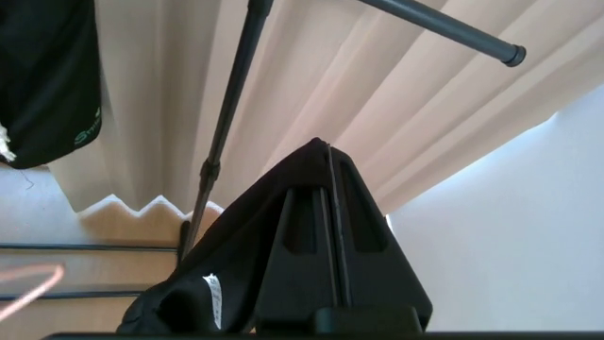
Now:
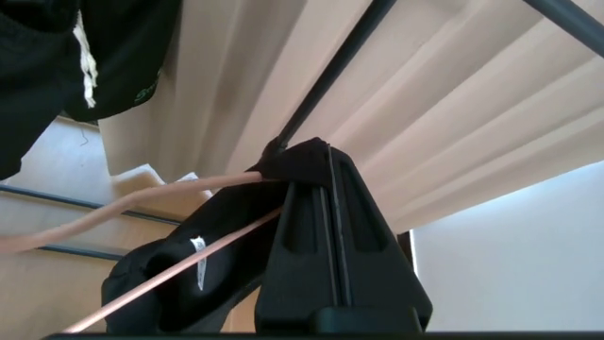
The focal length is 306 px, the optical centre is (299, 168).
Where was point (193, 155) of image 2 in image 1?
[157, 179]
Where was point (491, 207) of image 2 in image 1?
[454, 181]
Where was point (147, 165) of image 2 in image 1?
[112, 196]
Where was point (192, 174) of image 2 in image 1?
[161, 197]
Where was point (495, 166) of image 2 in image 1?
[448, 143]
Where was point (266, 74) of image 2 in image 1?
[201, 93]
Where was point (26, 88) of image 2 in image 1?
out of view
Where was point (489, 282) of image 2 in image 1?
[462, 254]
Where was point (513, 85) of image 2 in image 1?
[440, 67]
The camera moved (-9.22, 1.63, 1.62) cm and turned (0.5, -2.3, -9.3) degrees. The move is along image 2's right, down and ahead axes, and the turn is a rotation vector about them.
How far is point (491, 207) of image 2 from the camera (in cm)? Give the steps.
In image 1: (454, 181)
Lens distortion: small
Corrected for the turn = (454, 181) rotated by (-0.5, 2.3, 9.3) degrees = (465, 210)
Disparity in x = 465 - 491 = -26 px
Pixels from centre = 465 - 299 = 166 px
Depth = (focal length · move right - pixels from centre · move ahead) / disparity = (306 · (-9.22) - 166 · 1.62) / (-26) = (-2821.32 - 268.92) / (-26) = -3090.24 / (-26) = 118.9 cm
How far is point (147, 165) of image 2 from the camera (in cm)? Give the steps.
In image 1: (112, 196)
Lens distortion: small
Corrected for the turn = (112, 196) rotated by (-0.5, 2.3, 9.3) degrees = (126, 169)
Disparity in x = 126 - 147 = -21 px
Pixels from centre = 126 - 299 = -173 px
Depth = (focal length · move right - pixels from centre · move ahead) / disparity = (306 · (-9.22) - (-173) · 1.62) / (-21) = (-2821.32 - (-280.26)) / (-21) = -2541.06 / (-21) = 121.0 cm
